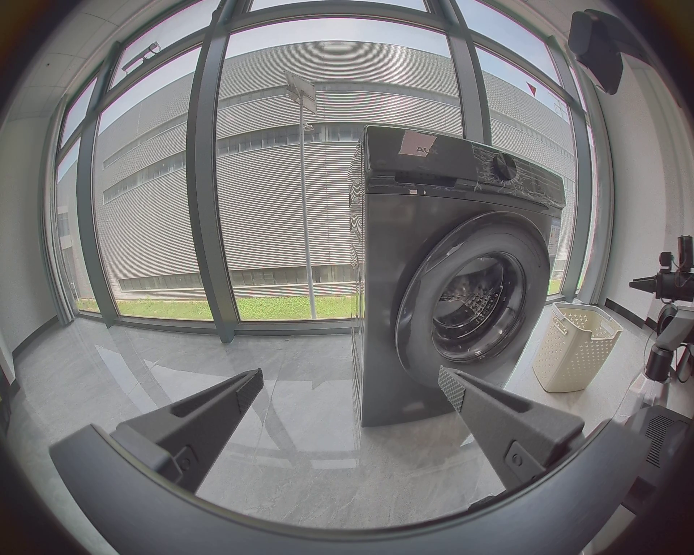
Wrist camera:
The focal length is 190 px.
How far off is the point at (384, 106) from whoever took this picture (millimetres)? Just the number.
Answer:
750
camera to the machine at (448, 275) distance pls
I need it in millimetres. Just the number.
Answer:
361
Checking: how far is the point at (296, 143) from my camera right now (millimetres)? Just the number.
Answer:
802
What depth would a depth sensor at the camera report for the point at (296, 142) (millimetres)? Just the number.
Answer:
800
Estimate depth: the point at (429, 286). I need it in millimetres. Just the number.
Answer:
360
